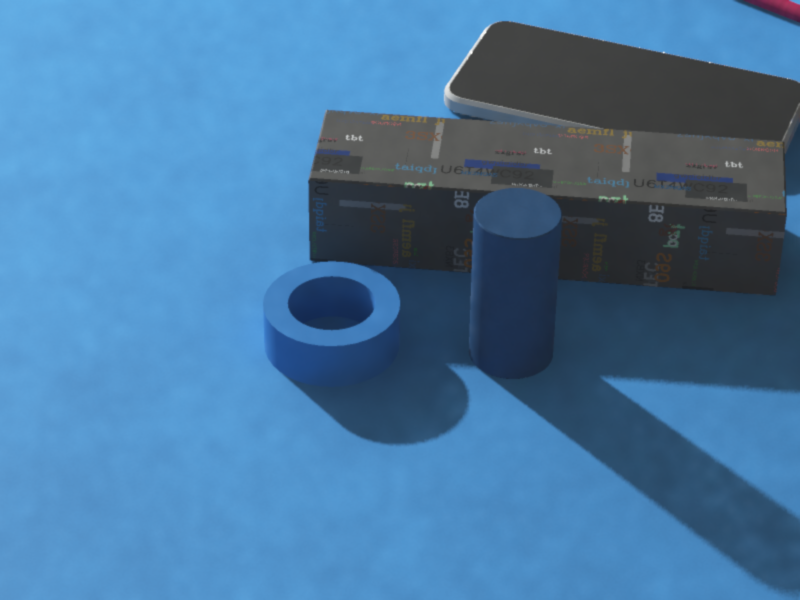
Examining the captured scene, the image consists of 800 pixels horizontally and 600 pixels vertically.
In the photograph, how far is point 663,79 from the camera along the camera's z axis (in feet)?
3.23

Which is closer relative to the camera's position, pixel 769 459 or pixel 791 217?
pixel 769 459

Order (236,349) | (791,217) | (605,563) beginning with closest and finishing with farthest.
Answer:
(605,563) < (236,349) < (791,217)

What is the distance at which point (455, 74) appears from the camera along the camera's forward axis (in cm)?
98.8

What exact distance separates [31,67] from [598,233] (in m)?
0.28

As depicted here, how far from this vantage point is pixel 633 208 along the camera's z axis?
86.3 centimetres

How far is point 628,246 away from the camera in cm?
87.3

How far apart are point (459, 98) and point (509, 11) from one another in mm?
88

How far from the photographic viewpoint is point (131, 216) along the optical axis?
917 mm

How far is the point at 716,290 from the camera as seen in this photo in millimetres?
882

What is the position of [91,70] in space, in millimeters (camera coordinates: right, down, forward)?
(-133, -99, 1002)

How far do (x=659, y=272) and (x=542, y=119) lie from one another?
112mm

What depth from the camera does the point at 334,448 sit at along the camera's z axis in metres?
0.81

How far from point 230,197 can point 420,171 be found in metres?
0.09

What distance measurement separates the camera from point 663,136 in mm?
896

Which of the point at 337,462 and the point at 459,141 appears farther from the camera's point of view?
the point at 459,141

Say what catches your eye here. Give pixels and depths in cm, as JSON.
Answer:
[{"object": "phone", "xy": [616, 87], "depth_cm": 98.0}, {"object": "box", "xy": [596, 181], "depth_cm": 87.1}]

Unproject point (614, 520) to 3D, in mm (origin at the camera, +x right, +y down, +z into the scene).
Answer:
(72, 75, 782)
